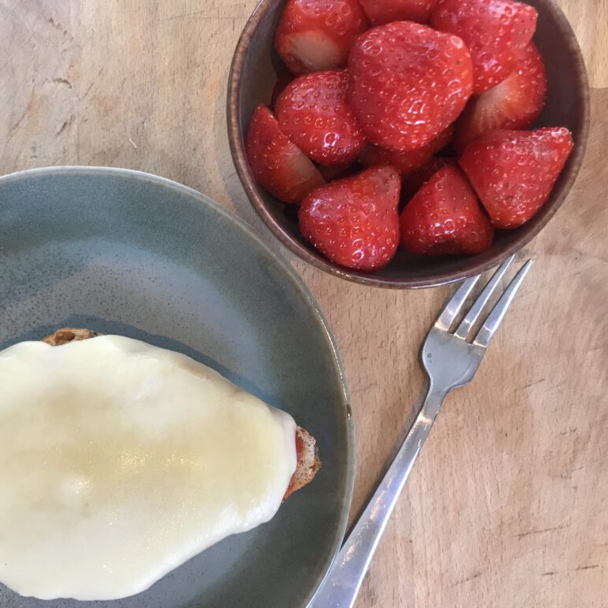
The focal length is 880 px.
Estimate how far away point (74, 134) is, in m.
0.344
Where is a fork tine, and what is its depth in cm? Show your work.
Position in the image: (482, 301)
Edges: (458, 337), (514, 255)
Size in the image = √((514 - 458)² + (337 - 255)²) = 99 px
Actual size ≈ 3.9 cm
Depth = focal length · actual size / size in the image = 880 · 3.9 / 99 = 34.7 cm
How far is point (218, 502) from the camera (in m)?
0.299
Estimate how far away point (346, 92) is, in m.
0.280
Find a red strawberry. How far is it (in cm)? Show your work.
Position in the image: (408, 82)
Edges: (381, 144), (431, 29)
Size in the image = √((431 - 381)² + (144 - 29)²) = 125 px
Actual size ≈ 3.8 cm
Depth = focal length · actual size / size in the image = 880 · 3.8 / 125 = 26.8 cm
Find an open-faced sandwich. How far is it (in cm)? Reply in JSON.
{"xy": [84, 465], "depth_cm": 30.1}
